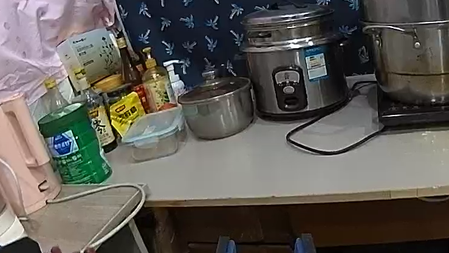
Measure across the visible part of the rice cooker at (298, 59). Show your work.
Actual size ≈ 22.9 cm
Edges: (248, 64), (343, 56)
Size in the image = √((343 − 248)² + (64 − 56)²) = 95 px
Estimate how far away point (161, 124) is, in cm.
89.6
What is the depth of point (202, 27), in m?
1.160
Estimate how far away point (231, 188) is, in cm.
67.3
